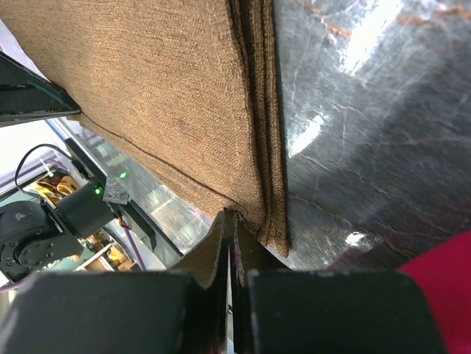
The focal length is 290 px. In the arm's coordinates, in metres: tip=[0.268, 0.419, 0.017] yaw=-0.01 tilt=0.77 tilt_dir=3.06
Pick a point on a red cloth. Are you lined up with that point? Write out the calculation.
Red cloth: at (440, 272)
Going straight down, the gripper lands at: (237, 212)
Offset right in the image ≈ 0.075 m
Offset up in the image ≈ 0.061 m, after correcting for the viewing angle (in raw pixels, the point is below the landing spot)
Image right, in the arm's axes = (cos(yaw), sin(yaw)) = (cos(-0.01), sin(-0.01)) = (1.000, -0.010)
Image up, in the arm's axes = (-sin(yaw), cos(yaw)) = (0.010, 1.000)
Move = offset right × image right + offset up × image up = 0.075 × (1.000, -0.010) + 0.061 × (0.010, 1.000) = (0.076, 0.060) m
New position = tip + move = (0.268, 0.419) + (0.076, 0.060) = (0.344, 0.479) m
Distance to move = √(0.076² + 0.060²) = 0.097 m
Lined up (within 0.02 m)? 0.097 ≥ 0.02, so no
